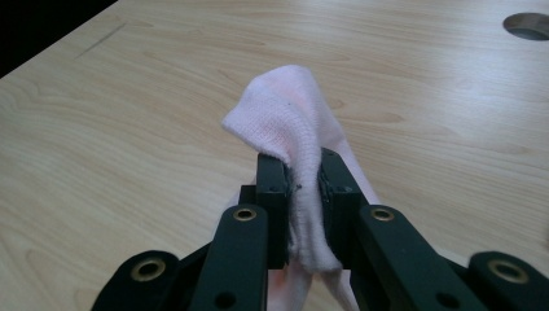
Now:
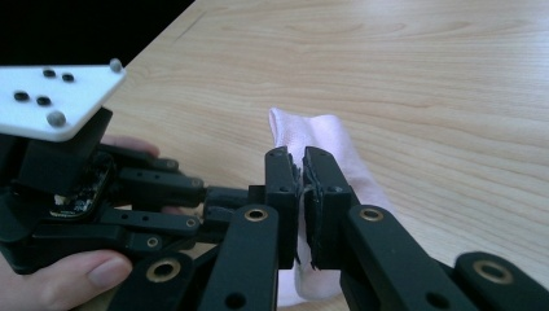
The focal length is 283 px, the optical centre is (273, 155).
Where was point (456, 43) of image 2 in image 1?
[390, 139]
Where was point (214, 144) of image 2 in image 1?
[115, 224]
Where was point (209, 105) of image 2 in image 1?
[114, 162]
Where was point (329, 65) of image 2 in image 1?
hidden
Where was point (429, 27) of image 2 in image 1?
[365, 113]
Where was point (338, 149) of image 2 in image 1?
hidden
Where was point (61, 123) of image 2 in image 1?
moved
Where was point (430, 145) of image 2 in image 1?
hidden
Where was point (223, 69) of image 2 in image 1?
[138, 112]
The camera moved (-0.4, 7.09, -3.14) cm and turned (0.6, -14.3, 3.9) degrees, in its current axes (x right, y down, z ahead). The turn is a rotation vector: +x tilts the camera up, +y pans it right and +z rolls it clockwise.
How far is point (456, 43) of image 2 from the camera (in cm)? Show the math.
Match in image 1: (390, 139)
Lens distortion: small
Corrected for the turn = (390, 139) rotated by (-0.6, 14.3, -3.9) degrees = (483, 128)
Parallax in y = 128 - 43 = 85 px
Pixels from centre = 128 - 155 = -27 px
Depth = (focal length * move down - pixels from centre * move ahead) / parallax = (283 * 7.09 - (-27) * (-3.14)) / 85 = (2006.47 - 84.78) / 85 = 1921.69 / 85 = 22.6 cm
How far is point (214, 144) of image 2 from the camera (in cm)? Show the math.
Match in image 1: (115, 224)
Lens distortion: small
Corrected for the turn = (115, 224) rotated by (-0.6, 14.3, -3.9) degrees = (202, 228)
Parallax in y = 228 - 144 = 84 px
Pixels from centre = 228 - 155 = 73 px
Depth = (focal length * move down - pixels from centre * move ahead) / parallax = (283 * 7.09 - 73 * (-3.14)) / 84 = (2006.47 - (-229.22)) / 84 = 2235.69 / 84 = 26.6 cm
